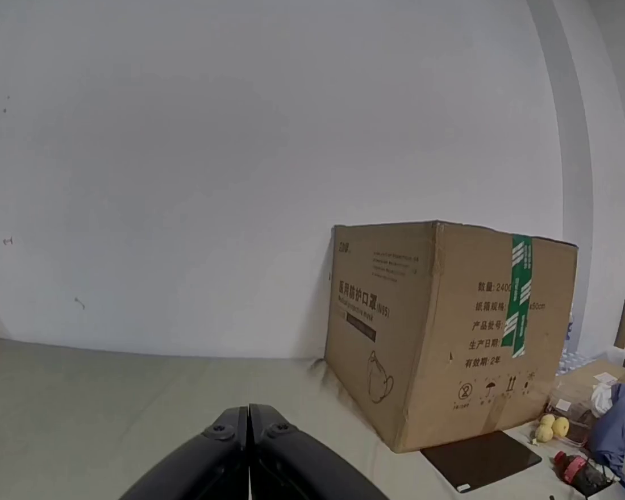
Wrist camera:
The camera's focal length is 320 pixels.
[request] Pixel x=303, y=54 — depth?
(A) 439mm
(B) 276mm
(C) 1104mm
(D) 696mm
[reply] (C) 1104mm
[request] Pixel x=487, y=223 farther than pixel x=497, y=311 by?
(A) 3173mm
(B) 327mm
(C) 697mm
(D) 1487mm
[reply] (C) 697mm
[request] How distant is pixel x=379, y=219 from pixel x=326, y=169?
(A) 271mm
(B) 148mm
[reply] (A) 271mm
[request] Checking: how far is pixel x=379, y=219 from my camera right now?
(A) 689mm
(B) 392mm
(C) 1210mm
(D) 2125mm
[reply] (C) 1210mm
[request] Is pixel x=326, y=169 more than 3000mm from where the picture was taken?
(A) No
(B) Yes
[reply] (A) No
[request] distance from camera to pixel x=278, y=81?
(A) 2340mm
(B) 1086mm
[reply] (B) 1086mm
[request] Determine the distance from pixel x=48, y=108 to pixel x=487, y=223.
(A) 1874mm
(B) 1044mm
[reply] (A) 1874mm
